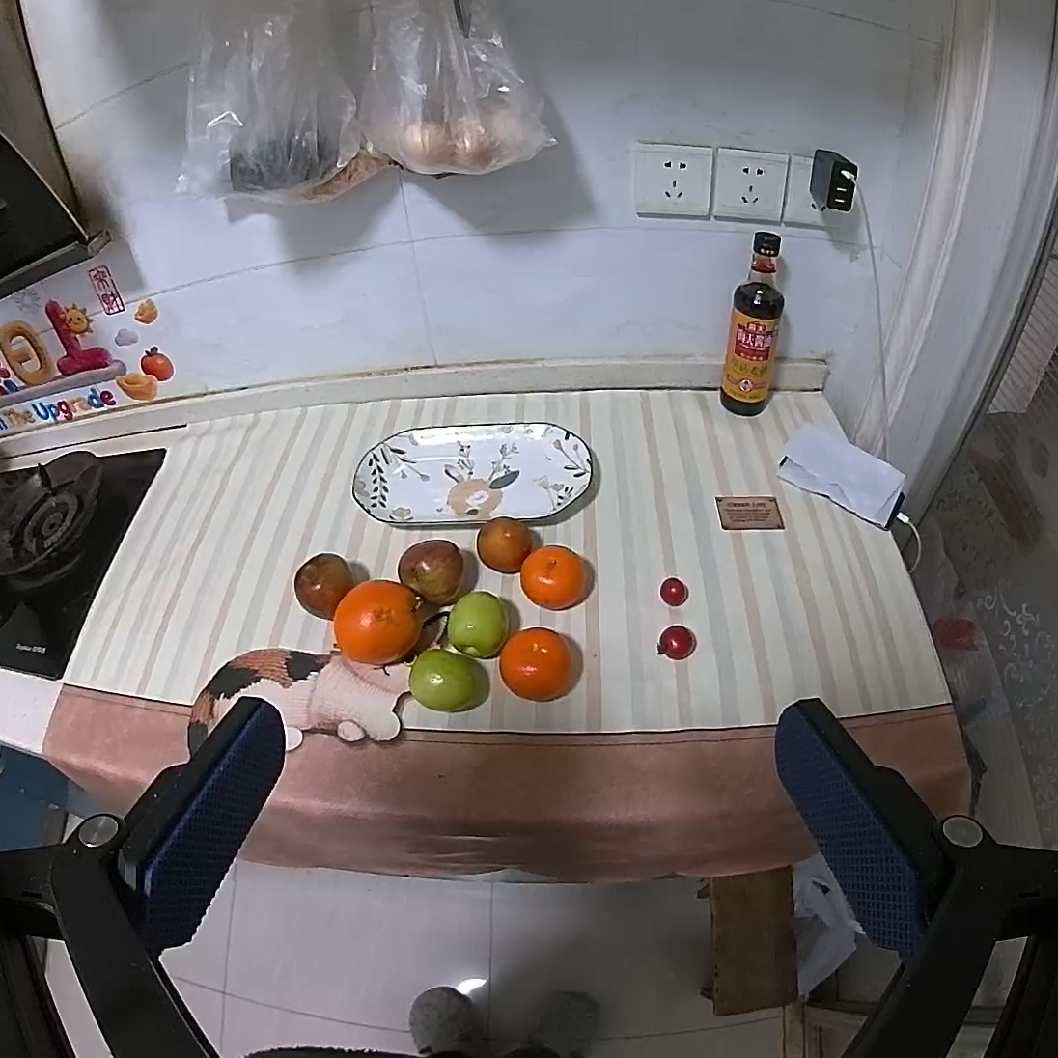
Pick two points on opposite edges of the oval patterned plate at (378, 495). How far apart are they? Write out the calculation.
Physical size: about 28.8 cm
Opposite edges: (354, 480), (599, 470)
Size in pixels = sqrt((599 - 354)^2 + (480 - 470)^2) = 245 px
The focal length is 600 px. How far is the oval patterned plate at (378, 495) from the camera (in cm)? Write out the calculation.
Distance = focal length * physical size / size in pixels = 600 * 28.8 / 245 = 70.5 cm
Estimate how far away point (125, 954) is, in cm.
4.4
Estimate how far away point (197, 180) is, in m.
0.440
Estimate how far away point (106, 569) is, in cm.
66.1
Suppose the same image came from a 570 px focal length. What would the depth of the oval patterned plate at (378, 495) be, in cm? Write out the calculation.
Distance = focal length * physical size / size in pixels = 570 * 28.8 / 245 = 67.0 cm
